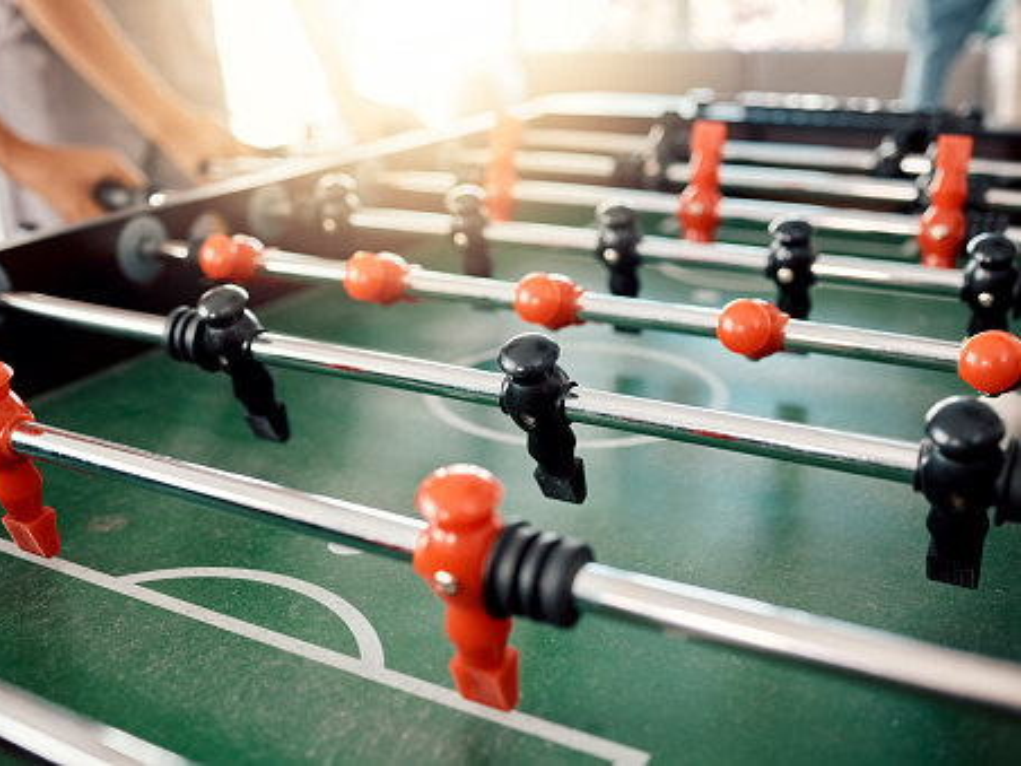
Before I do anything, I need to know how wide the red player figure at (464, 579) is. In m, please. 0.025 m
How long is the black player figure at (958, 486)? In m, please. 0.094 m
The red player figure at (464, 579) — real length? In m, please. 0.115 m
